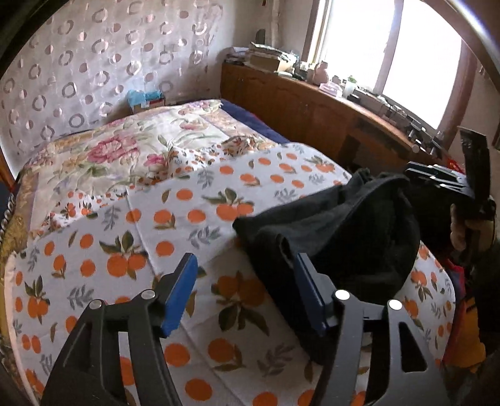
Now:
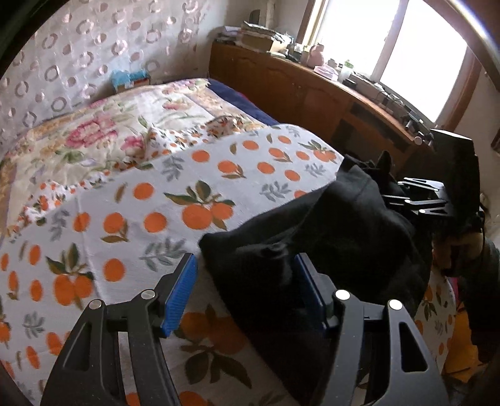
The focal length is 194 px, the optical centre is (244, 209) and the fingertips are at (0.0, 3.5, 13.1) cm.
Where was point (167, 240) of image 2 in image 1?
[206, 228]
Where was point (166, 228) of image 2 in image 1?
[205, 220]
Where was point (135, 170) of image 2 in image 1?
[175, 180]
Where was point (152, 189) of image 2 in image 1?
[191, 193]
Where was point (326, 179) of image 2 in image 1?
[325, 186]
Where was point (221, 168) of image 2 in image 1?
[243, 178]
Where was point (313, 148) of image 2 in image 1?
[316, 162]
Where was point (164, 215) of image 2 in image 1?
[203, 211]
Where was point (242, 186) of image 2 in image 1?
[260, 192]
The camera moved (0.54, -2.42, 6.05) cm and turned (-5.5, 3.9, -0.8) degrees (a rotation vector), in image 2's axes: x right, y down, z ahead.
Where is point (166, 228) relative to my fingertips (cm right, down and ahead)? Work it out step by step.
Same point in image 1: (205, 220)
Lens distortion: small
With the camera's turn undone = (205, 220) rotated by (5.5, -3.9, 0.8) degrees = (191, 201)
Disparity in y = 201 - 228 = -27 px
Pixels from centre = 201 - 209 = -8 px
Depth = (focal length * move down - pixels from centre * move ahead) / disparity = (194 * (-2.42) - (-8) * 6.05) / (-27) = (-469.48 - (-48.4)) / (-27) = -421.08 / (-27) = 15.6 cm
Right of the camera ≈ -6.7 cm
Down from the camera ≈ 1.6 cm
From the fingertips = (right, down, depth) - fingertips = (-6.7, 1.6, 15.6) - (0.0, 3.5, 13.1) = (-6.7, -1.9, 2.5) cm
Between the fingers? no
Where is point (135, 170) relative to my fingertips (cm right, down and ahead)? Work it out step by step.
Same point in image 1: (175, 180)
Lens distortion: too large to triangulate
Depth ≈ 17.6 cm
Right of the camera ≈ -11.5 cm
Down from the camera ≈ -4.1 cm
From the fingertips = (right, down, depth) - fingertips = (-11.5, -4.1, 17.6) - (0.0, 3.5, 13.1) = (-11.5, -7.6, 4.5) cm
Between the fingers? no
